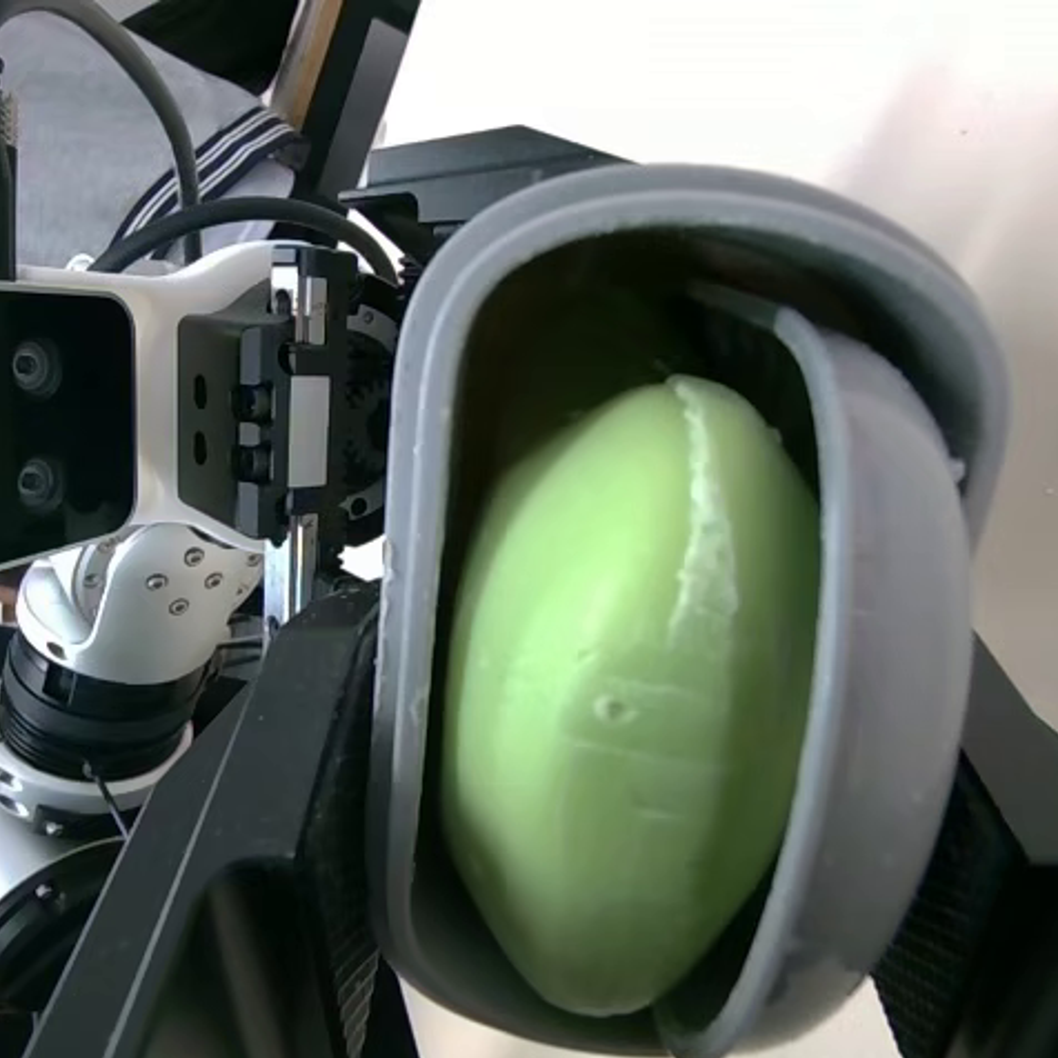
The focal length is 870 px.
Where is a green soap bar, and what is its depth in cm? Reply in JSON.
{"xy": [632, 654], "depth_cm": 5.5}
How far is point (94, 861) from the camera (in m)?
0.272
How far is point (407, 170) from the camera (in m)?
0.144
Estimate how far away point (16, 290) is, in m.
0.125
